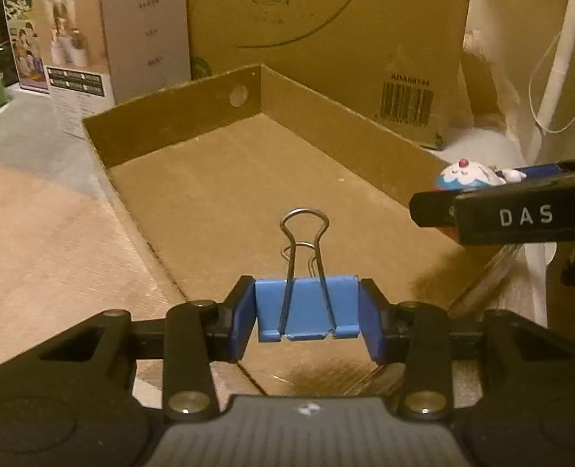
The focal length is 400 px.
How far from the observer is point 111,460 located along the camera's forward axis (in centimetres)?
4.8

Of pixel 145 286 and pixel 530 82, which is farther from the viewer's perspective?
pixel 530 82

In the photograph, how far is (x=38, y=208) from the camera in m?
0.342

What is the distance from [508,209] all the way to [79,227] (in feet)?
1.082

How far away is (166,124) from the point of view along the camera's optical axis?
39.9 centimetres

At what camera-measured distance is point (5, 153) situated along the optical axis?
16.22 inches

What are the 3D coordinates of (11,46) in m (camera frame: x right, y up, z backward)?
(-0.474, 0.297, -0.509)

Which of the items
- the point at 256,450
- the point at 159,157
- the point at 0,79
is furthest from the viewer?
the point at 0,79

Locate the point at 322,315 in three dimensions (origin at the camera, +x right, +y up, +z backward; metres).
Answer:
(0.012, -0.028, -0.137)

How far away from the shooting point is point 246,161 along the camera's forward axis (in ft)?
1.301

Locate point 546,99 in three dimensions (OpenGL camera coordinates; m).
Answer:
(0.563, 0.279, -0.713)

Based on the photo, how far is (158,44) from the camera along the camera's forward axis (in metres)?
0.395

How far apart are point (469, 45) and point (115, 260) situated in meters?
0.773

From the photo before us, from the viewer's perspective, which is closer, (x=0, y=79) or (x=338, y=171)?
(x=338, y=171)

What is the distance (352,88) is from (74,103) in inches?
12.46

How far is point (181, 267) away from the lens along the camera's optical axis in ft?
0.977

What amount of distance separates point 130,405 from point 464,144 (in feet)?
1.508

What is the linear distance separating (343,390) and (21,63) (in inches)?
26.17

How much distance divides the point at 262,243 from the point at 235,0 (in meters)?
0.273

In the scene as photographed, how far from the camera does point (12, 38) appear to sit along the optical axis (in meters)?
0.491

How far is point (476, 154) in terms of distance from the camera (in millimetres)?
416

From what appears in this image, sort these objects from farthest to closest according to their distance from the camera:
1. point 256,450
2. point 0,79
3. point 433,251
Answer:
point 0,79, point 433,251, point 256,450
